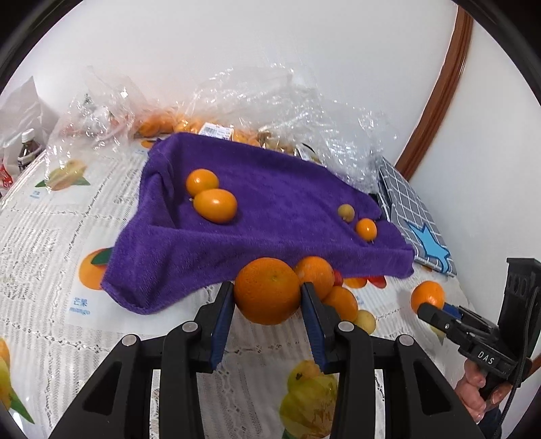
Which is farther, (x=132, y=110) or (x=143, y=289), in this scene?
(x=132, y=110)

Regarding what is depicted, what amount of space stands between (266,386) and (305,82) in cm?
55.2

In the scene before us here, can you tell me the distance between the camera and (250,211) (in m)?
0.233

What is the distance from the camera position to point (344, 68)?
376 mm

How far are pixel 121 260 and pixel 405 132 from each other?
820mm

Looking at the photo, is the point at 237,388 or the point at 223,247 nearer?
the point at 237,388

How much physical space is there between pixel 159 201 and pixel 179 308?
8.5 centimetres

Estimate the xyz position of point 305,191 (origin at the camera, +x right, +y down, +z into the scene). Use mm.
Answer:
(60, -68, 320)

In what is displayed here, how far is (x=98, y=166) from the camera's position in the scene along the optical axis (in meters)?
0.193

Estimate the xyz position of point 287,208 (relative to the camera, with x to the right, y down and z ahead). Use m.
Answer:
(0.026, -0.033, 0.267)

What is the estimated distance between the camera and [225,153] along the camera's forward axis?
288mm

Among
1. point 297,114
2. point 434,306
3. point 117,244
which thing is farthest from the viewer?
point 297,114

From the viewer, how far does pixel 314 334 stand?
84 millimetres

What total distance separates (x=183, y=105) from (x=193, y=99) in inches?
0.90

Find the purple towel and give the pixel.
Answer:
(271, 209)

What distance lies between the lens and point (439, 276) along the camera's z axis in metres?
0.321

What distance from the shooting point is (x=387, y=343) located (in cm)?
6.8

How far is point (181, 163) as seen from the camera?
0.240 meters
